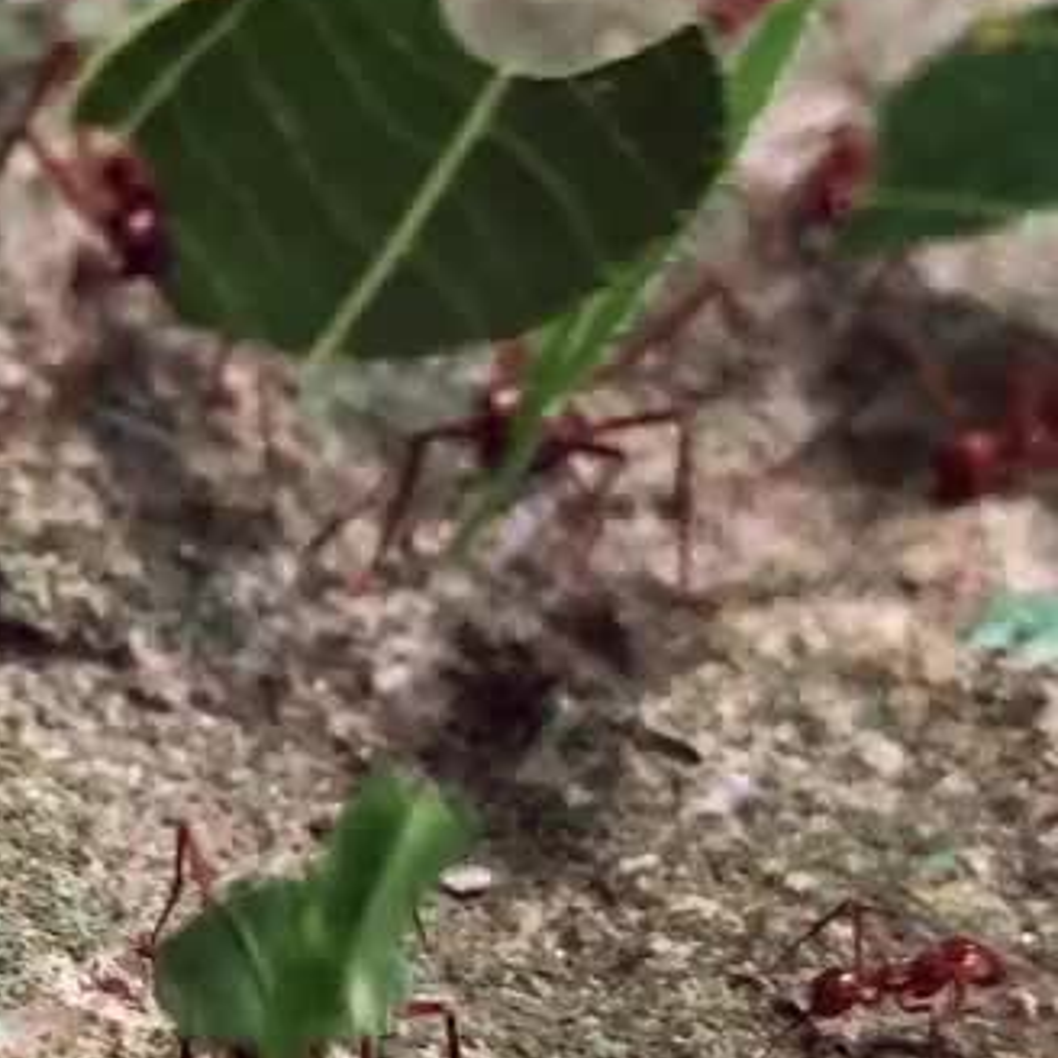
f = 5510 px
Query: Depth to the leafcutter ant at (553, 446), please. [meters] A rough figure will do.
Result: 0.14 m
